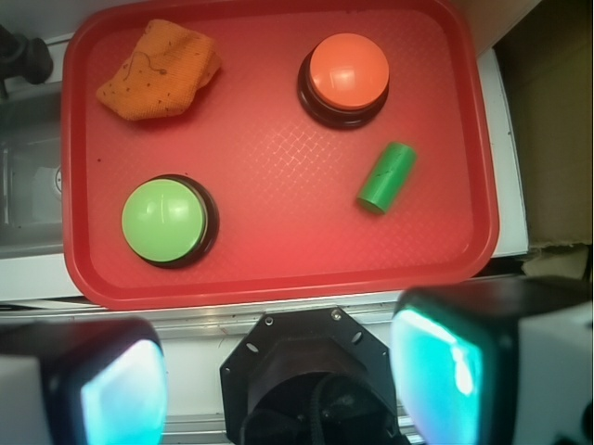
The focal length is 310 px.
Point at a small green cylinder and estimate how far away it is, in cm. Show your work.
Position in the image: (387, 177)
Opposite edges: (368, 211), (406, 145)
Span in pixels = √((406 - 368)² + (211 - 145)²) = 76 px
True span ≈ 6.9 cm
Depth = focal length · true span / span in pixels = 310 · 6.9 / 76 = 28.1 cm
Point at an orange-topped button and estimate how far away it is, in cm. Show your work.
Position in the image: (348, 76)
Opposite edges: (309, 67), (388, 76)
Span in pixels = √((388 - 309)² + (76 - 67)²) = 80 px
True span ≈ 7.1 cm
Depth = focal length · true span / span in pixels = 310 · 7.1 / 80 = 27.5 cm
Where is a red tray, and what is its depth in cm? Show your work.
Position in the image: (279, 269)
Opposite edges: (62, 160), (487, 134)
Span in pixels = √((487 - 62)² + (160 - 134)²) = 426 px
True span ≈ 41.4 cm
Depth = focal length · true span / span in pixels = 310 · 41.4 / 426 = 30.1 cm
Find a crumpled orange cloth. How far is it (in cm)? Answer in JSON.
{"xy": [159, 69], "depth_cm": 25.9}
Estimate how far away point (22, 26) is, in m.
0.288
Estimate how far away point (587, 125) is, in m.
0.229
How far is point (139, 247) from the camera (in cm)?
26.0
